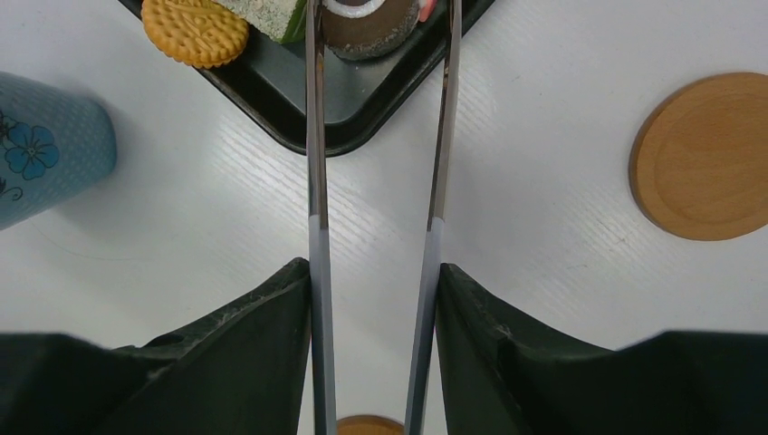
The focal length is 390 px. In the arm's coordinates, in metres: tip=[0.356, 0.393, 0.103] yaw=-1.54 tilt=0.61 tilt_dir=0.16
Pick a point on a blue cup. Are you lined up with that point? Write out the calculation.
Blue cup: at (57, 131)
Where the gripper would land if it went straight down: (389, 207)
Offset right in the picture ≈ -0.157 m
Offset up in the picture ≈ 0.045 m
Picture right, in the arm's axes = (cos(yaw), sin(yaw)) = (cos(-1.54), sin(-1.54)) = (0.031, -1.000)
Picture up, in the arm's axes = (-sin(yaw), cos(yaw)) = (1.000, 0.031)
Move = offset right × picture right + offset up × picture up = -0.157 × (0.031, -1.000) + 0.045 × (1.000, 0.031) = (0.040, 0.158) m
New position = tip + move = (0.356, 0.393) + (0.040, 0.158) = (0.396, 0.551) m
Length of the move = √(0.040² + 0.158²) = 0.163 m
Lined up (within 0.02 m)? 0.163 ≥ 0.02, so no
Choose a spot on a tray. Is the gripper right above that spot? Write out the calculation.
Tray: at (260, 81)
Where the gripper would land if it went straight down: (389, 207)
Offset right in the picture ≈ -0.073 m
Offset up in the picture ≈ 0.071 m
Picture right, in the arm's axes = (cos(yaw), sin(yaw)) = (cos(-1.54), sin(-1.54)) = (0.031, -1.000)
Picture up, in the arm's axes = (-sin(yaw), cos(yaw)) = (1.000, 0.031)
Move = offset right × picture right + offset up × picture up = -0.073 × (0.031, -1.000) + 0.071 × (1.000, 0.031) = (0.069, 0.075) m
New position = tip + move = (0.356, 0.393) + (0.069, 0.075) = (0.425, 0.468) m
Length of the move = √(0.069² + 0.075²) = 0.102 m
Lined up (within 0.02 m)? 0.102 ≥ 0.02, so no
